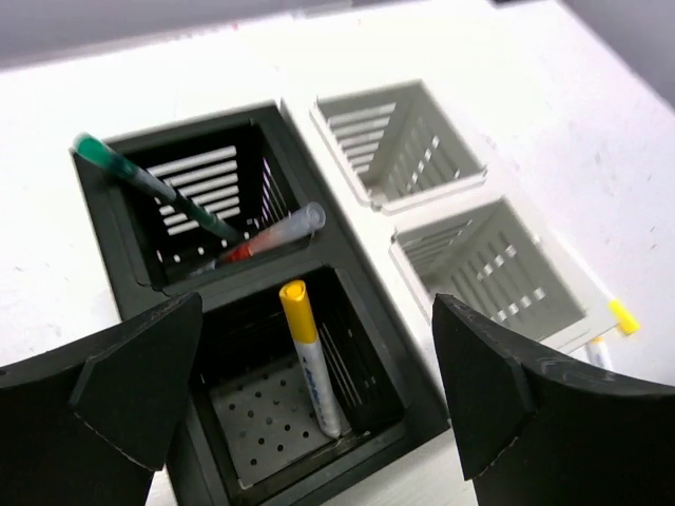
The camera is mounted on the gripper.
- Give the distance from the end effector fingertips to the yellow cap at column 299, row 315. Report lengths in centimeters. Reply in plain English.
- The yellow cap at column 299, row 315 is 4.2 cm away.
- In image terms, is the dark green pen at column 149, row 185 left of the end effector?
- Yep
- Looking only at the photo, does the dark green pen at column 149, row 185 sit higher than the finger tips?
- Yep.
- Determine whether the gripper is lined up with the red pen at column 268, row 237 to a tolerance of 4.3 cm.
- Yep
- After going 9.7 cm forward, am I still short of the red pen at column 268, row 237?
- Nope
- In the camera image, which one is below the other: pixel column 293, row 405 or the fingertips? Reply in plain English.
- Pixel column 293, row 405 appears below the fingertips in the camera image.
